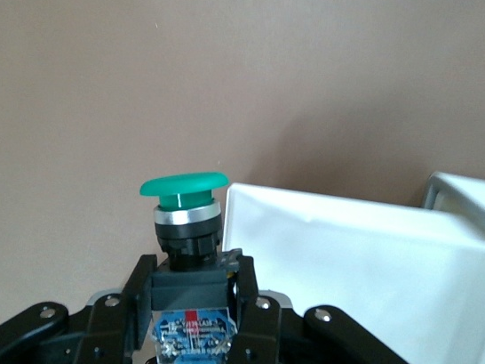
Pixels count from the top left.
gripper aperture needed for the green cap? Reply in plain English.
1.5cm or so.
Measure longest side of the green cap. Reply in plain English.
Estimated 3.1cm.
